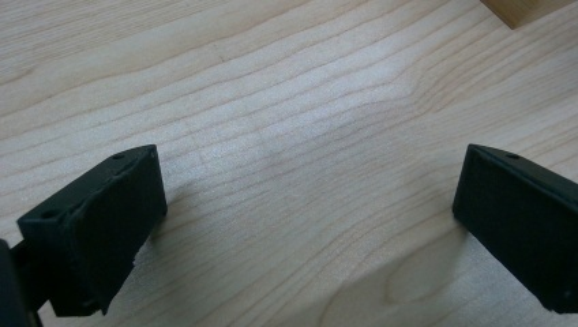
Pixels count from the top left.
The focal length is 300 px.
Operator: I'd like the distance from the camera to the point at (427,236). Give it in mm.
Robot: 94
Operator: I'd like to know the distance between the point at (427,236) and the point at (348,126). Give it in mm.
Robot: 46
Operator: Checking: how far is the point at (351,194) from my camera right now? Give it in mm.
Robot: 99
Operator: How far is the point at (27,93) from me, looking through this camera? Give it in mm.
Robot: 111
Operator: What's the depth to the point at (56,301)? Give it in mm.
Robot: 56
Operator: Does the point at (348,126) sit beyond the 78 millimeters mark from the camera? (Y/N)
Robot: Y.
